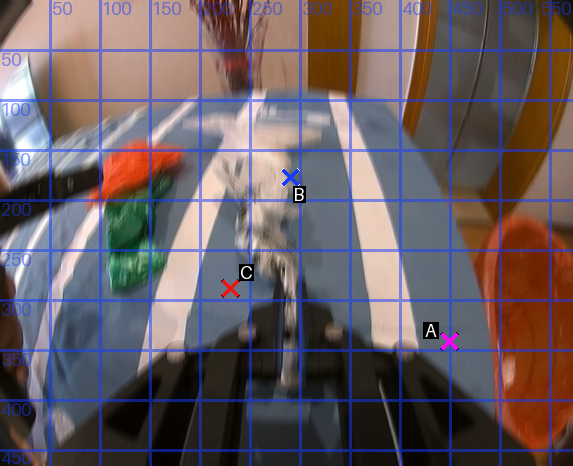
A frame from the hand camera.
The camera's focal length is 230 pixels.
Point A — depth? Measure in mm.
roughly 102 millimetres
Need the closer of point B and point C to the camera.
point C
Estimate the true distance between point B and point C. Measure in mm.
roughly 109 millimetres
